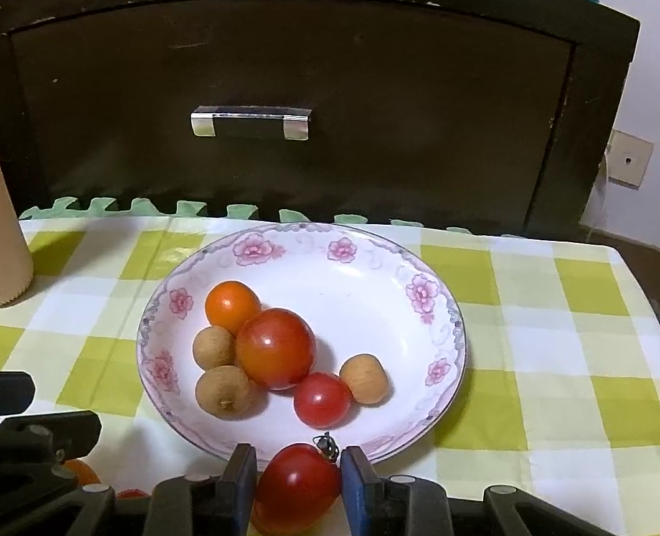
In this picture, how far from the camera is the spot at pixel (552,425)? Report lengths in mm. 243 millimeters
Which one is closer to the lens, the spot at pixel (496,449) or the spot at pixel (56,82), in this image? the spot at pixel (496,449)
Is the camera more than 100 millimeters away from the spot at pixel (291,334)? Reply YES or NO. YES
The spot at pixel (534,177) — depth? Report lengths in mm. 345 millimeters
